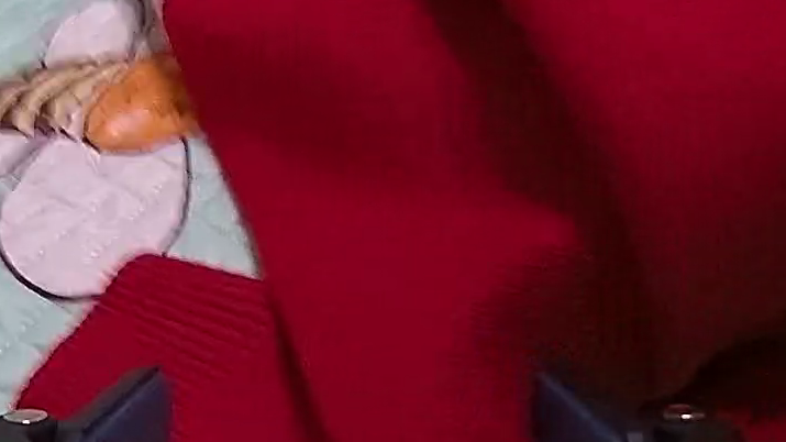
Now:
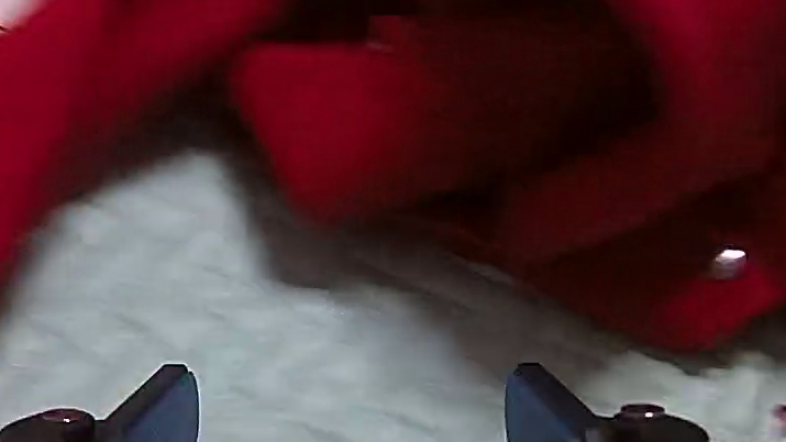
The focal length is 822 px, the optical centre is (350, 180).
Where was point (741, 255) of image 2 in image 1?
moved
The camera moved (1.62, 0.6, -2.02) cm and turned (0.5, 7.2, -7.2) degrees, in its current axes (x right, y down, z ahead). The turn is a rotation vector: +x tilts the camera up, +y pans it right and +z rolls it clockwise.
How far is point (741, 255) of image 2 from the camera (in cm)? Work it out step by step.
Same point in image 1: it moved, so can't triangulate
Depth ≈ 21.6 cm
